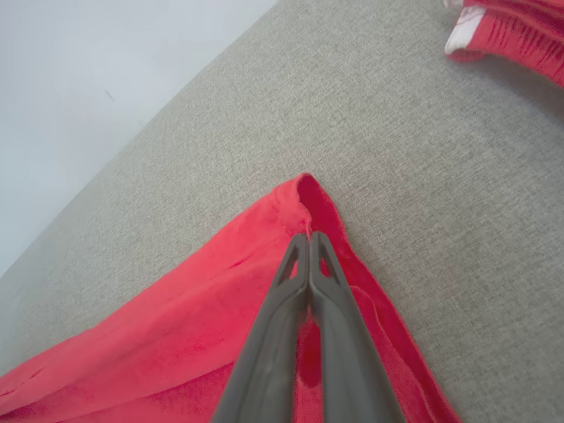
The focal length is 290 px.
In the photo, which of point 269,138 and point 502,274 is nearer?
point 502,274

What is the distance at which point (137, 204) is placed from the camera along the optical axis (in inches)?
10.19

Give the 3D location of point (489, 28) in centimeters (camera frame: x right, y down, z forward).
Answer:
(8.3, -7.4, 10.9)

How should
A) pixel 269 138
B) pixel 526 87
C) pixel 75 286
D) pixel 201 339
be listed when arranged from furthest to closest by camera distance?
pixel 75 286, pixel 269 138, pixel 201 339, pixel 526 87

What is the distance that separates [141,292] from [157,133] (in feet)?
0.54

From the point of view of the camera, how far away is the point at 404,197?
0.13 m

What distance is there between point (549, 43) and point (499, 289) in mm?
90

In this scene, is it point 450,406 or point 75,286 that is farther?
point 75,286

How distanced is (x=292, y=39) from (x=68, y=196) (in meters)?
0.52

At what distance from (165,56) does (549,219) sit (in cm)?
48.1

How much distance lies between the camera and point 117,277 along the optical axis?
0.760 ft

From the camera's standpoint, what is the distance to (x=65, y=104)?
0.45 meters

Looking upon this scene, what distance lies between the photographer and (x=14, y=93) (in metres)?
0.42

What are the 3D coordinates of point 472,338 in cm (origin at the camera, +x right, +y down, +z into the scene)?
(7.3, 4.8, 9.8)

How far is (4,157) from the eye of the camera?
48.0cm

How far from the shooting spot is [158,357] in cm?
16.7

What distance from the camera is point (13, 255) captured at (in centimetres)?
62.4

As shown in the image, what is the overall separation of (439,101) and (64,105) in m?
0.51

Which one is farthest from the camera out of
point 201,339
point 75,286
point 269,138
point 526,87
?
point 75,286

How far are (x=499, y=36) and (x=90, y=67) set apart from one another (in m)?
0.48

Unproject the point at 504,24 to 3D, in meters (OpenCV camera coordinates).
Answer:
(0.085, -0.073, 0.103)

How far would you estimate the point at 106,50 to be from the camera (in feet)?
1.35

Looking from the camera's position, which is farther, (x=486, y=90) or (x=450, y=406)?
(x=486, y=90)
